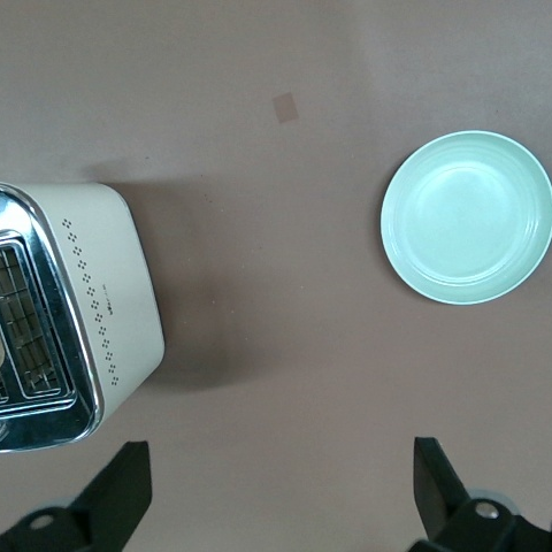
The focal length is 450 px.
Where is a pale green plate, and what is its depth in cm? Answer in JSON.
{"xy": [468, 204], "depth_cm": 52.2}
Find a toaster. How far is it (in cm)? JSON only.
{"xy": [50, 253], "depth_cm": 37.9}
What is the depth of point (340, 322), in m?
0.57
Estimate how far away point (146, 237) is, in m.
0.55
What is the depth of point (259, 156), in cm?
52.8
